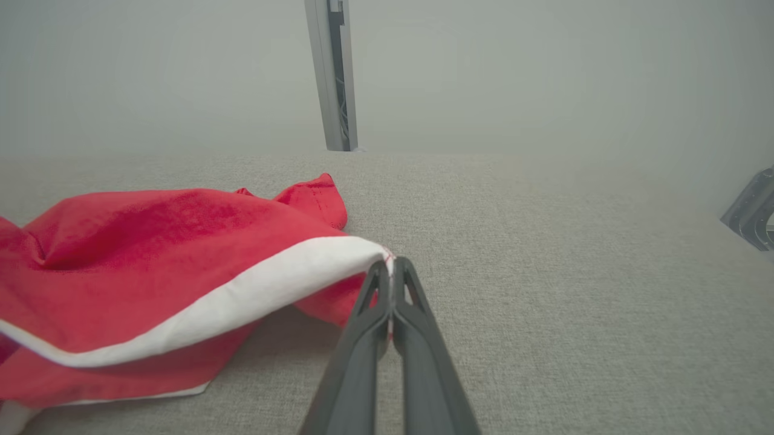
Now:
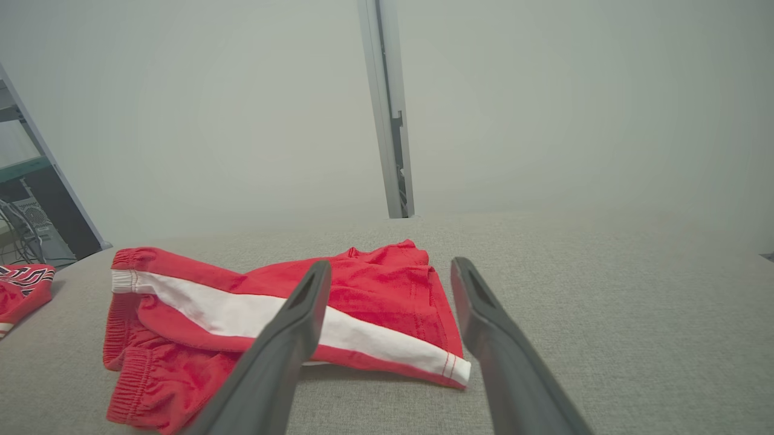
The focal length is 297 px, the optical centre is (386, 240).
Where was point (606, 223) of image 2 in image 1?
[575, 180]
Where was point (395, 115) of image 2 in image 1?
[334, 7]
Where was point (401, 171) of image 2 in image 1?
[342, 86]
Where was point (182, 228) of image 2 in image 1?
[62, 145]
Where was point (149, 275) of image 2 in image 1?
out of view
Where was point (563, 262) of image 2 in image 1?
[519, 231]
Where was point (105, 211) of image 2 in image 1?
out of view
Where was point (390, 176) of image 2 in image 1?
[327, 89]
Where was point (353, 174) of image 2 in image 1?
[280, 88]
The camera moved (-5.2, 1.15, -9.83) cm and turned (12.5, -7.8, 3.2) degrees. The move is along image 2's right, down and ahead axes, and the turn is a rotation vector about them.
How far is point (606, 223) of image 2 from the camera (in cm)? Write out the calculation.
Match in image 1: (575, 180)
Lens distortion: small
Corrected for the turn = (575, 180) rotated by (-12.5, 7.8, -3.2) degrees = (629, 231)
Parallax in x = 629 - 606 = 23 px
Pixels from centre = 629 - 386 = 243 px
Depth = (focal length · move right - pixels from centre · move ahead) / parallax = (297 · (-5.2) - 243 · (-9.83)) / 23 = (-1544.4 - (-2388.69)) / 23 = 844.29 / 23 = 36.7 cm
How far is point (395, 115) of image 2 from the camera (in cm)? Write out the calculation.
Match in image 1: (334, 7)
Lens distortion: small
Corrected for the turn = (334, 7) rotated by (-12.5, 7.8, -3.2) degrees = (370, 102)
Parallax in x = 370 - 395 = -25 px
Pixels from centre = 370 - 386 = -16 px
Depth = (focal length · move right - pixels from centre · move ahead) / parallax = (297 · (-5.2) - (-16) · (-9.83)) / (-25) = (-1544.4 - 157.28) / (-25) = -1701.68 / (-25) = 68.1 cm
